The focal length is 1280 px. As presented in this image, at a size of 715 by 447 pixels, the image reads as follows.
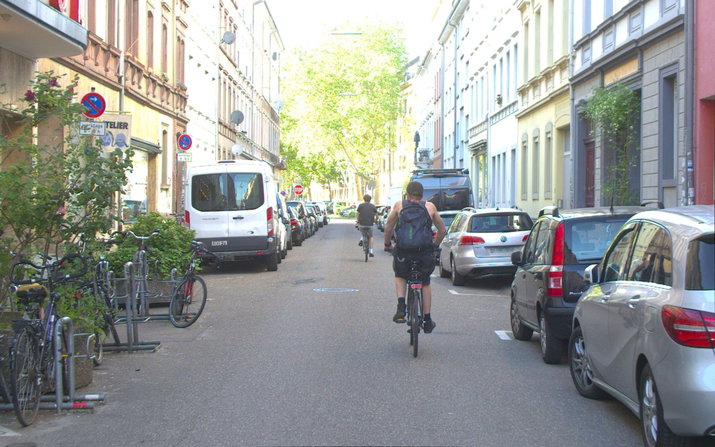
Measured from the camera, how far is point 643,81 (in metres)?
26.0

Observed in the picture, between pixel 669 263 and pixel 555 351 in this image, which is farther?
pixel 555 351

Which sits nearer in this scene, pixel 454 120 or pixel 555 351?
pixel 555 351

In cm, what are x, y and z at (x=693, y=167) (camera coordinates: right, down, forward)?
(586, -88, 2207)

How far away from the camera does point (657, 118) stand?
2470cm

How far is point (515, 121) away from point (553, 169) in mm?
9868

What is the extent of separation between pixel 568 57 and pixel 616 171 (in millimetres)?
7735

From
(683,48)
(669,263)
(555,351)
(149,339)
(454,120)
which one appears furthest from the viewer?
(454,120)

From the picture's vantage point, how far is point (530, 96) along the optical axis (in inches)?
1739

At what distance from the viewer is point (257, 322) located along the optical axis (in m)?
16.3

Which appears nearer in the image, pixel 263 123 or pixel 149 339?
pixel 149 339

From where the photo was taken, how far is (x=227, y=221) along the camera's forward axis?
28075mm

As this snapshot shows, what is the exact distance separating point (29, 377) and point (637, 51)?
1940 cm

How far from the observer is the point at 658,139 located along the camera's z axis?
24.7 metres

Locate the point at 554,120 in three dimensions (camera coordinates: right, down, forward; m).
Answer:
(6.02, -2.97, 38.56)

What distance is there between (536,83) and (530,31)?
3.33 metres

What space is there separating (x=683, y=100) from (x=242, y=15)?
1682 inches

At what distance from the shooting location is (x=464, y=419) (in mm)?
9202

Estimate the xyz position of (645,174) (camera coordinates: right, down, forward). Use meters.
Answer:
(5.97, -0.91, 26.23)

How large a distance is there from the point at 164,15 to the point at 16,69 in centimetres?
1795

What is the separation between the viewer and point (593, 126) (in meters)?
32.3

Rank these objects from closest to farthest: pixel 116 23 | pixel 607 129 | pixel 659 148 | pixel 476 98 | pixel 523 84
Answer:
1. pixel 659 148
2. pixel 607 129
3. pixel 116 23
4. pixel 523 84
5. pixel 476 98

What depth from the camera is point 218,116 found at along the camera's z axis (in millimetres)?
53633
